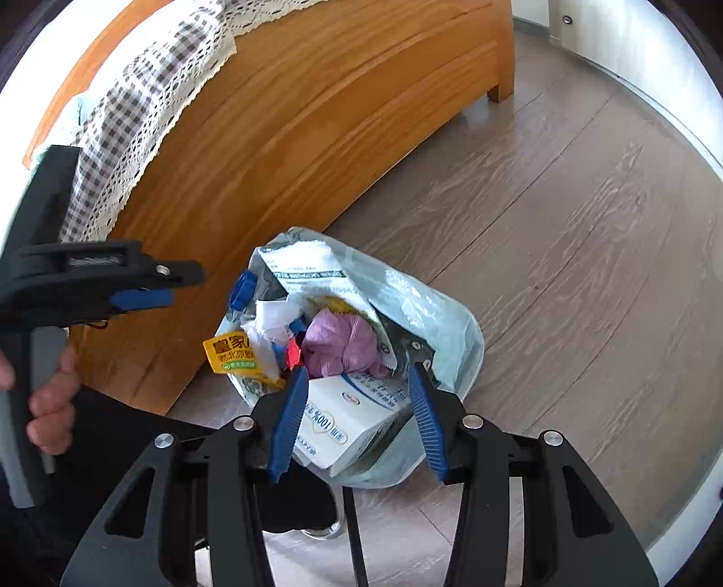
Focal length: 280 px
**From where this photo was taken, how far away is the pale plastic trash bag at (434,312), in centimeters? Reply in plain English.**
It's about 23.2 centimeters away.

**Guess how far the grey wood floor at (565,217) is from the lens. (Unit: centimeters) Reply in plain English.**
I'd say 37.5 centimeters.

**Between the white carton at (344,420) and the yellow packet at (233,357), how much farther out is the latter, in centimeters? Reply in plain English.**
It's 6.9 centimeters deeper.

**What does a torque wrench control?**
How tightly a fastener is turned

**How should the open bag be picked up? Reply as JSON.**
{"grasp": "gather the rim together and grip it", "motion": "lift slowly, keeping it upright", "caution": "avoid tearing the thin plastic or spilling the contents"}

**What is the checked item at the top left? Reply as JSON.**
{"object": "checked cloth with lace trim"}

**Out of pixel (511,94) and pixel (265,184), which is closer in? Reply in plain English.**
Pixel (265,184) is closer to the camera.

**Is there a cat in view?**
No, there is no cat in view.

